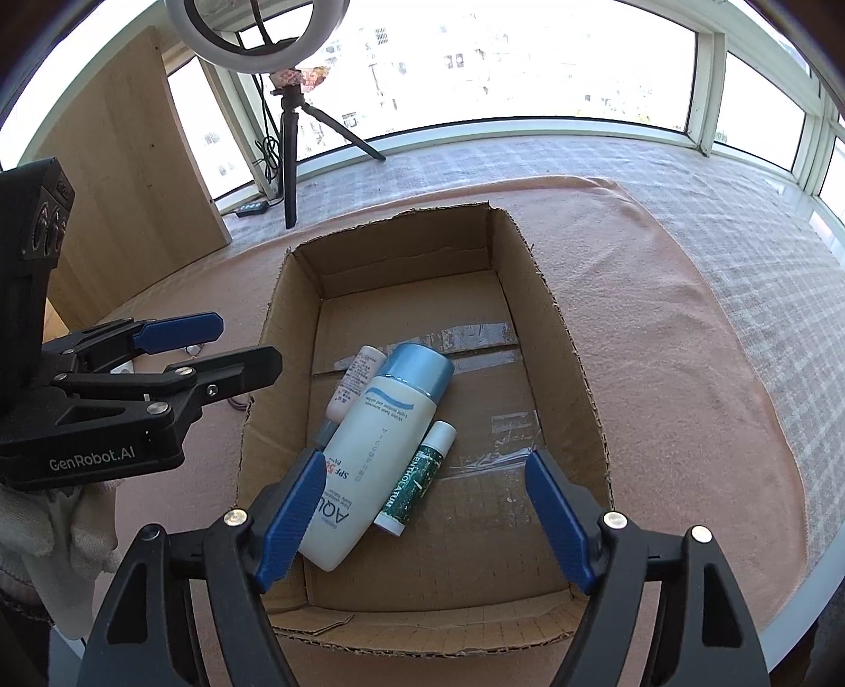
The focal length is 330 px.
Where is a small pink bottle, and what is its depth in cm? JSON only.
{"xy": [355, 386], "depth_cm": 20.2}
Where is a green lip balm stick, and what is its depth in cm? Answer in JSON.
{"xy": [418, 479], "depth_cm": 16.9}
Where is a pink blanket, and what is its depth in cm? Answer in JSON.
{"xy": [687, 328], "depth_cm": 20.4}
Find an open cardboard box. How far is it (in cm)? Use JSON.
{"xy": [550, 339], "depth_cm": 16.7}
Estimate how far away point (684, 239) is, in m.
0.261
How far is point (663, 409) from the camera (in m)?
0.179
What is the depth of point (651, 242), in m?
0.255
